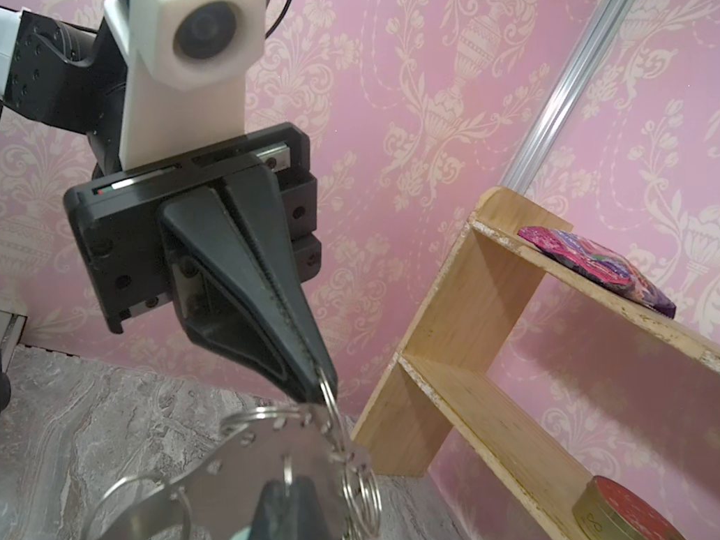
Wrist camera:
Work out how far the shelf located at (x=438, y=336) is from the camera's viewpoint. Somewhere near 75.2 cm.
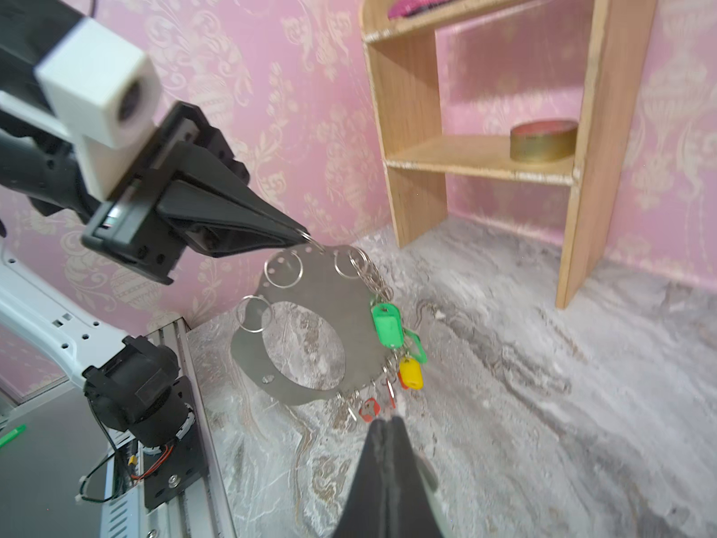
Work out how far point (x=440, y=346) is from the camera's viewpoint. Somewhere near 48.5 cm.
